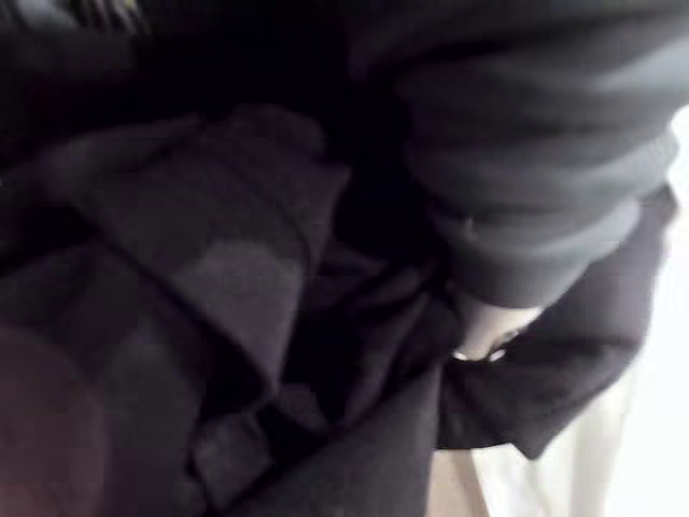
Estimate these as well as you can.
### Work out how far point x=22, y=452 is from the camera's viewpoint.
0.063m

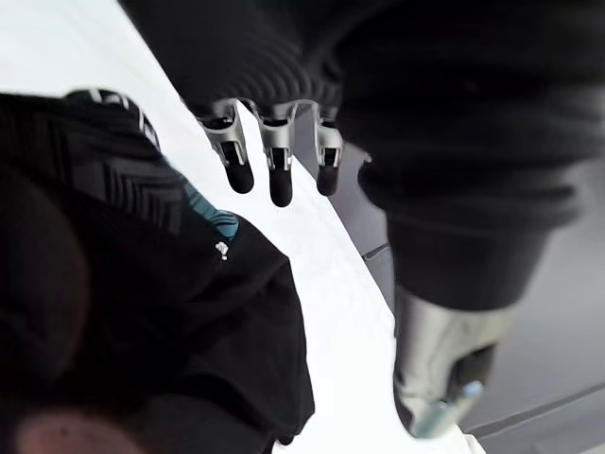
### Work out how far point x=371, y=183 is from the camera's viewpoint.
0.066m

